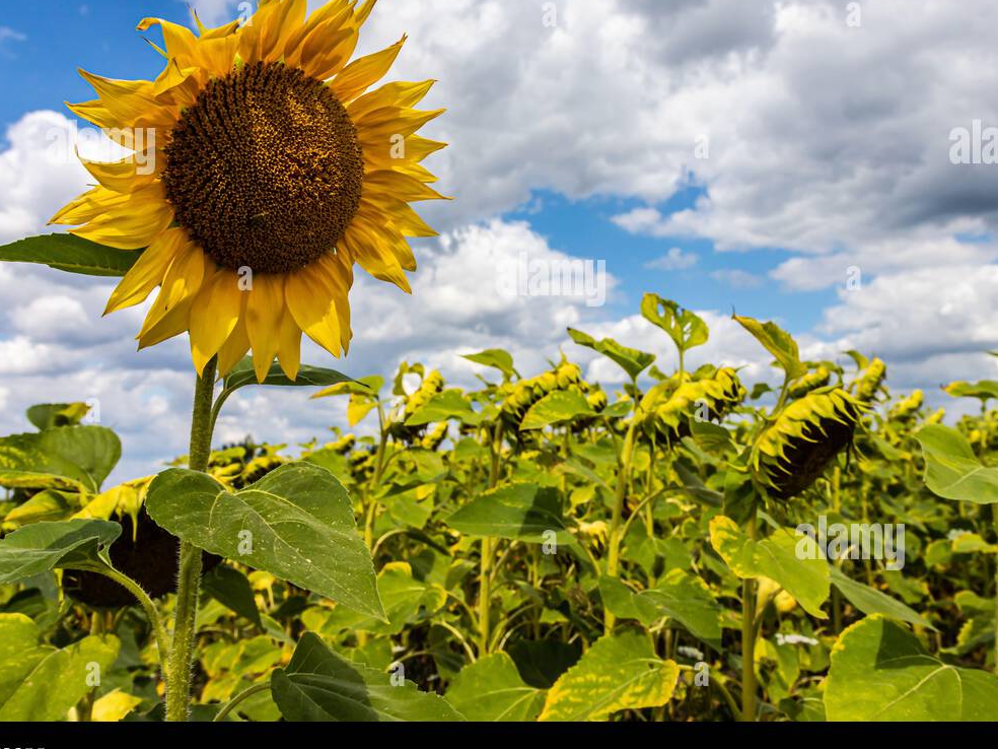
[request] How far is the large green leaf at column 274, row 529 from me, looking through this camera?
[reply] 0.55 metres
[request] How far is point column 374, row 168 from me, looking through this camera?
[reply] 0.81 metres
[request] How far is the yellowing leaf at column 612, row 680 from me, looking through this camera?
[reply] 0.88 metres
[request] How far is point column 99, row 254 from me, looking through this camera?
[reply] 0.66 metres
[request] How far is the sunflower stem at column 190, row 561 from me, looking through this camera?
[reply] 0.65 metres
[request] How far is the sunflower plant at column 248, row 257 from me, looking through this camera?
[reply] 0.71 metres
